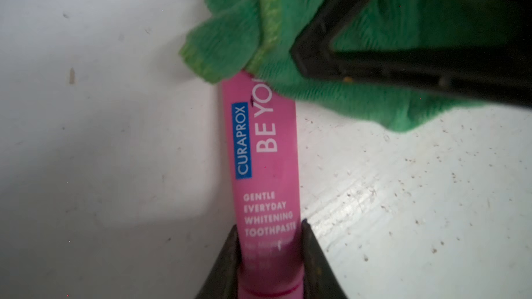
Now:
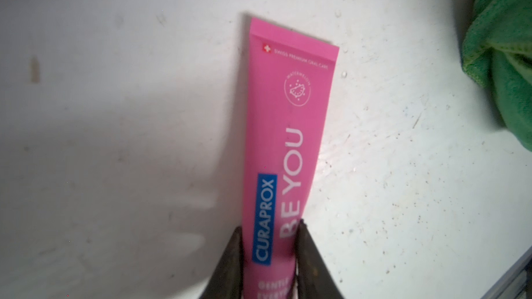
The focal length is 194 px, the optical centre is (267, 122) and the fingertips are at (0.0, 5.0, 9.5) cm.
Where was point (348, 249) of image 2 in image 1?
[363, 216]
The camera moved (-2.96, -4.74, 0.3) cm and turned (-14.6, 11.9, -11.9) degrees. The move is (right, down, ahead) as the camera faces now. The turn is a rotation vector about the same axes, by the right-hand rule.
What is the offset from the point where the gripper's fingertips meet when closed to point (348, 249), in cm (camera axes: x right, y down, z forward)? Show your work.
Match in image 1: (363, 216)
Lens distortion: small
Corrected for the turn = (363, 216) rotated by (14.6, -11.9, 11.9) degrees = (298, 168)
Shift in y = 168 - 249 = -81 px
Pixels from centre = 168 - 122 = 46 px
Depth = (focal length · move down - pixels from centre · move ahead) / shift = (194 · (-4.74) - 46 · 0.3) / (-81) = (-919.56 - 13.8) / (-81) = -933.36 / (-81) = 11.5 cm
Right of the camera ≈ 4.8 cm
Down from the camera ≈ 7.1 cm
Offset = (right, down, depth) - fingertips = (4.8, 7.1, 11.5) - (0.0, 5.0, 9.5) = (4.8, 2.1, 2.0) cm
Between the fingers? no
